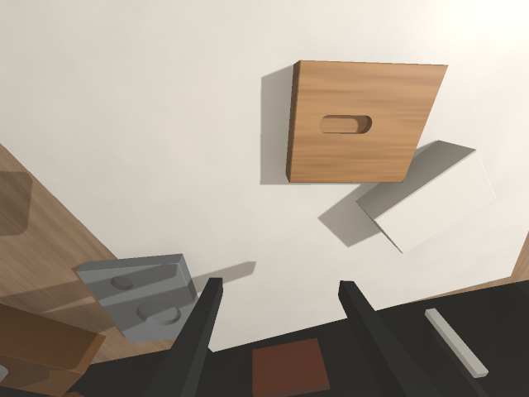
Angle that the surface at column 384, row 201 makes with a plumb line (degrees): 0
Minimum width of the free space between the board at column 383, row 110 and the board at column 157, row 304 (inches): 4.0
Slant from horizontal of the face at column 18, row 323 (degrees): 90
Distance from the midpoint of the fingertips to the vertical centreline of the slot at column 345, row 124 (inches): 3.6
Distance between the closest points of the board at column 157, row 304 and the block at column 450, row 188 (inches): 5.4
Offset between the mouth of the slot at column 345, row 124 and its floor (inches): 0.2
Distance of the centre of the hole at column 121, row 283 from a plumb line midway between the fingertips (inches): 4.9
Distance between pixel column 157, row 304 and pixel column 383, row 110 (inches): 8.7
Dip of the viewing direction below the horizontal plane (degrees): 61
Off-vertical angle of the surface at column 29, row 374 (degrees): 90
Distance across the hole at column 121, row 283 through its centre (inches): 0.7
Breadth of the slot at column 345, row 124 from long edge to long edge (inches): 0.4
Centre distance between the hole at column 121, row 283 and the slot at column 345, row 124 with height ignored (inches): 7.6
